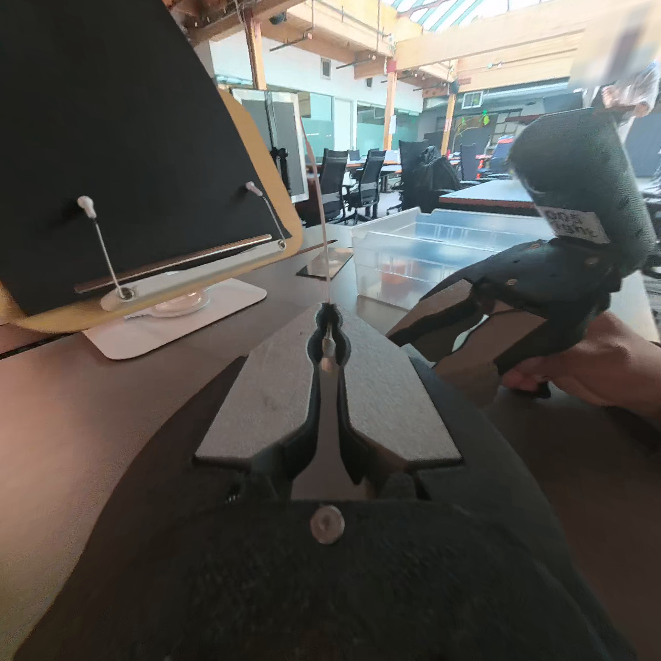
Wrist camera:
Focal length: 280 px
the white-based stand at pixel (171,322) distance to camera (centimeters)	38
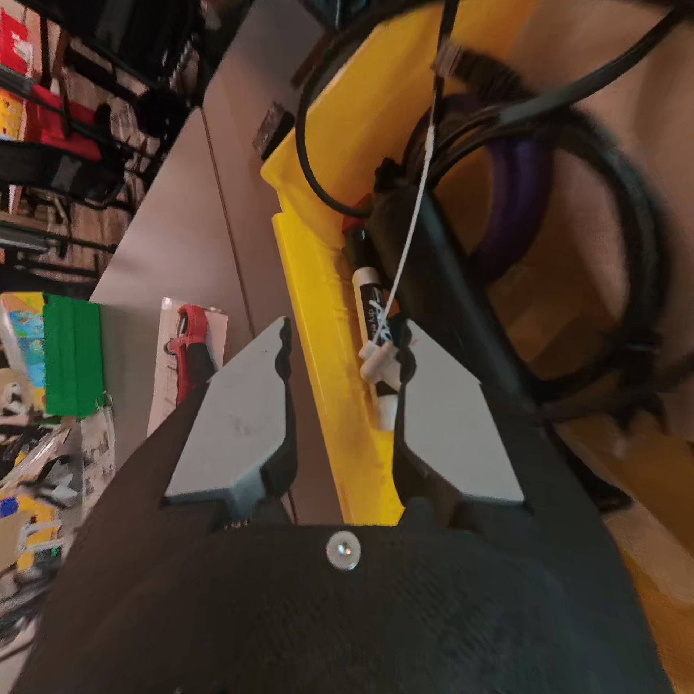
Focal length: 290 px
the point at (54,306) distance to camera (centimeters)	67
